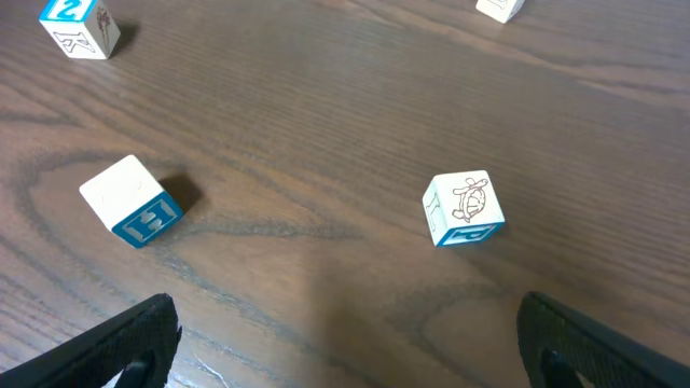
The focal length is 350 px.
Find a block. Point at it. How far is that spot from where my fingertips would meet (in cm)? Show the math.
Where the fingertips would meet: pixel (341, 321), depth ≈ 9.5 cm
Block: pixel (137, 210), depth ≈ 16.7 cm
Ahead = object depth − fingertip depth = 16.7 − 9.5 = 7.2 cm
Right of the fingertips ≈ -9.8 cm
Down from the fingertips ≈ -2.6 cm
Straight-line distance = √(ahead² + right² + down²) = √(7.2² + (-9.8)² + (-2.6)²) = 12.4 cm
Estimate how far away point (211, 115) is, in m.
0.230
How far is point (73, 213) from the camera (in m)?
0.195
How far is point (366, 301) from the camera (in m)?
0.180
